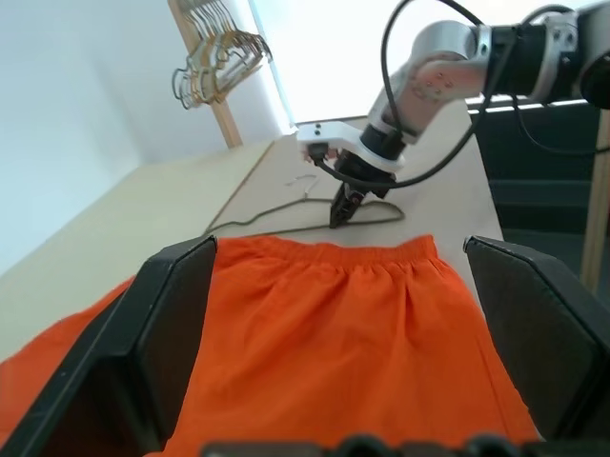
how far apart point (288, 403) and the shorts seen at (341, 314)
Answer: 87 mm
Checking: how far is the shorts seen at (341, 314) from my camera right now?
Answer: 325 mm
Identify whichever of point (96, 300) and point (104, 151) lies farther from the camera.
Answer: Point (104, 151)
Give the depth of point (81, 175) relative to the camera.
Answer: 822 mm
Say whether point (420, 69) is located less than 500 mm from the camera that shot this. Write 1 for yes and 0 for no.
Answer: 1
Camera-to-point (96, 320) range?
Answer: 65 mm
which one closer to camera, point (288, 403) or point (536, 271)?
Answer: Point (536, 271)
